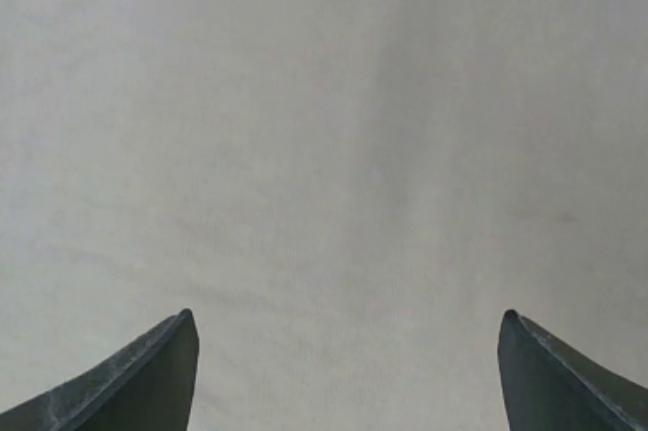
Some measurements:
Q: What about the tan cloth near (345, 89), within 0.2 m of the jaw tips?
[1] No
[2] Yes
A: [2] Yes
